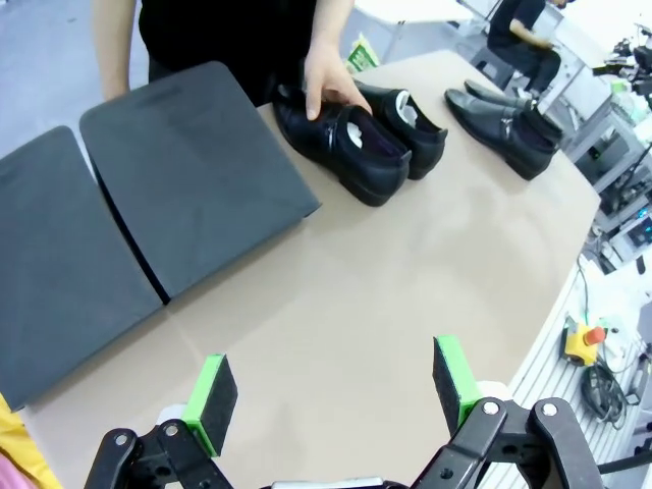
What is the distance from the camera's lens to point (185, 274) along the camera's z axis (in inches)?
14.34

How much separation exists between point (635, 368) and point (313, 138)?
1.036 metres

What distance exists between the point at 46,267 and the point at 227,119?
0.274 metres

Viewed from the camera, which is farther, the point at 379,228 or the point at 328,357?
the point at 379,228

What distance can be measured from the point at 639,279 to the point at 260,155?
860mm

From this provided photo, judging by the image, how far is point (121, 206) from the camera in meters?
0.350

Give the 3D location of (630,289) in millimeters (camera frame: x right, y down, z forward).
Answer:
(717, 92, 660)

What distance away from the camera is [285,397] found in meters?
0.397

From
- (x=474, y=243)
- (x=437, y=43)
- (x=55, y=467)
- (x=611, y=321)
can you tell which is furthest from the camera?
(x=437, y=43)

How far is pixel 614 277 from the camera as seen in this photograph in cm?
71.5

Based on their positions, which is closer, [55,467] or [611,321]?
[55,467]

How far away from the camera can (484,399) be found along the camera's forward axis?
0.096m

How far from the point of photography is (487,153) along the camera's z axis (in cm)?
71.0

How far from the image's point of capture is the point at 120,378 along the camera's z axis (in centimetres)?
35.2

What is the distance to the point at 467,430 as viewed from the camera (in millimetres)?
85

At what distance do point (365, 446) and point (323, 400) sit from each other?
76mm

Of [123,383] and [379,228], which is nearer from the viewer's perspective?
[123,383]

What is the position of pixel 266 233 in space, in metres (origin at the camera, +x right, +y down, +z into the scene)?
(-0.069, -0.020, 0.414)

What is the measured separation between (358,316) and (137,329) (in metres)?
0.273

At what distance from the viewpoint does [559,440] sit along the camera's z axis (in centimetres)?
7.4

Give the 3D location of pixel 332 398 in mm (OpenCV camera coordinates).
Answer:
(6, 174, 411)

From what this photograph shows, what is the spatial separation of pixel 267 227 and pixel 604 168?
2.583 meters

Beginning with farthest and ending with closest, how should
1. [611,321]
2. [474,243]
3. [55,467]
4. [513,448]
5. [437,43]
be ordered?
[437,43], [611,321], [474,243], [55,467], [513,448]
